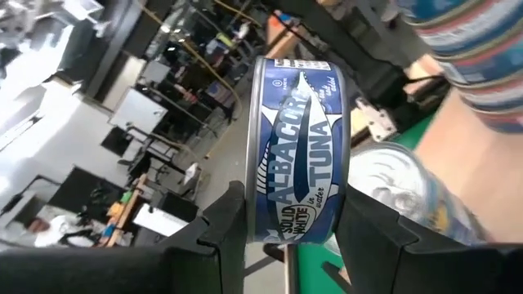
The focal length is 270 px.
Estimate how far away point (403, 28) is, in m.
2.07
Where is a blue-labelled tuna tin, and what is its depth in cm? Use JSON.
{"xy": [298, 140], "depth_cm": 8.5}
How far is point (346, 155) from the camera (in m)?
0.09
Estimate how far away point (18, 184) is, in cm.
321.3
